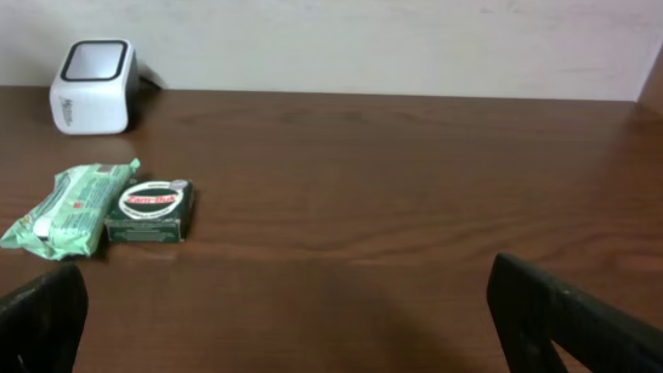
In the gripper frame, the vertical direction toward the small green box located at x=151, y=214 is down.
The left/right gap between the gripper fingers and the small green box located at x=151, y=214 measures 0.11m left.
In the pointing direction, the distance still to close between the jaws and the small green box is 0.20m.
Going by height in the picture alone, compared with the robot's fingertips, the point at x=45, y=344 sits lower.
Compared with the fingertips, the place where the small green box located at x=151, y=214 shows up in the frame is higher.
